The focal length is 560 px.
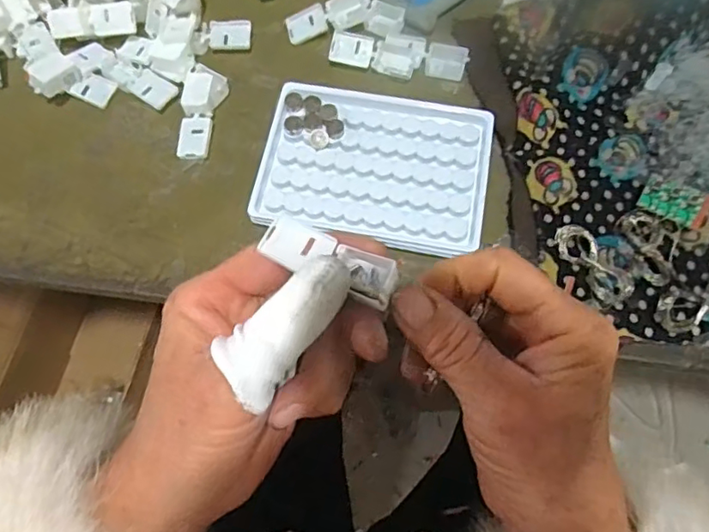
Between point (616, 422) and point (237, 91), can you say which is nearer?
point (237, 91)

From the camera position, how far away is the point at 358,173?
1.086 feet

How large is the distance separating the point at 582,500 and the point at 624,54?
0.278 meters

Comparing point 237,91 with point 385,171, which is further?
point 237,91

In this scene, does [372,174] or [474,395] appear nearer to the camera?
[474,395]

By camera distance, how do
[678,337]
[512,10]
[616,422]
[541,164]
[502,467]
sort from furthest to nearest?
[616,422] → [512,10] → [541,164] → [678,337] → [502,467]

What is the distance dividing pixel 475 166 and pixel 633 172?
0.096 m

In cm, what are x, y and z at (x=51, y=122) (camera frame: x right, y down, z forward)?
(-19.4, -9.2, 36.1)

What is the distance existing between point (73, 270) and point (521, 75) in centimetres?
29.5

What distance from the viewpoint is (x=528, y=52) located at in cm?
36.5

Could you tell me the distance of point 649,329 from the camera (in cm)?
30.3

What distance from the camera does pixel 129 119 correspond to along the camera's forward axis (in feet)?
1.186

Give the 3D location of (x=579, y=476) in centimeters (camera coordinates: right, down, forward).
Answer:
(7.8, 7.3, 19.6)

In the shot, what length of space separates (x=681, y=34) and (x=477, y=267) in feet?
0.802

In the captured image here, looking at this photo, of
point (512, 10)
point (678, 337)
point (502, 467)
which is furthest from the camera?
point (512, 10)

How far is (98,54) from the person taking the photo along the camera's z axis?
37.3 cm

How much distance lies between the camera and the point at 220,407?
199 millimetres

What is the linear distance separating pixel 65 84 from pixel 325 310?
0.263 metres

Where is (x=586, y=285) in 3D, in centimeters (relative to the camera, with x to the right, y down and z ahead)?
(12.8, 1.1, 31.0)

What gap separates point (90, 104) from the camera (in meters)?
0.366

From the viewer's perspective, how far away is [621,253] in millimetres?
317

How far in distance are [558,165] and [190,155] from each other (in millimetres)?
225

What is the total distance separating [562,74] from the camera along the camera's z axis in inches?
13.89
